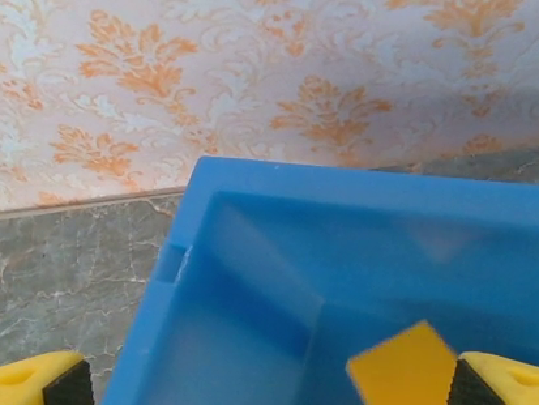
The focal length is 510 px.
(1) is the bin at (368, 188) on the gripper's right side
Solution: yes
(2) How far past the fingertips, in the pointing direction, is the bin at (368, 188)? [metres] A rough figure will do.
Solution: around 0.06 metres
